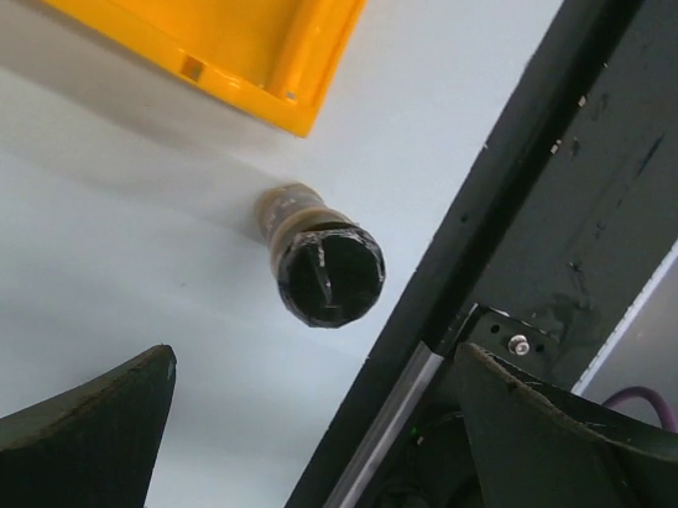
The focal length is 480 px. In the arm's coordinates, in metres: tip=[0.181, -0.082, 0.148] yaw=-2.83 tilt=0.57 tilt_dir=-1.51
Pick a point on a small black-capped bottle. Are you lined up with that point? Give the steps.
Small black-capped bottle: at (328, 262)
Where the gripper would land: (300, 318)
Gap right in the picture: about 0.011 m
Gap up in the picture: about 0.022 m
Picture right, in the arm's axes = (cos(yaw), sin(yaw)) = (cos(-2.83), sin(-2.83)) = (-0.952, -0.307)
Picture up, in the arm's axes = (-sin(yaw), cos(yaw)) = (0.307, -0.952)
Move = gap right * picture right + gap up * picture up = 0.011 * (-0.952, -0.307) + 0.022 * (0.307, -0.952) = (-0.004, -0.024) m
New position = tip + move = (0.181, -0.082) + (-0.004, -0.024) = (0.177, -0.106) m
Length of the move = sqrt((-0.004)^2 + (-0.024)^2) = 0.024 m
Lined up (within 0.02 m)? 0.024 >= 0.02, so no
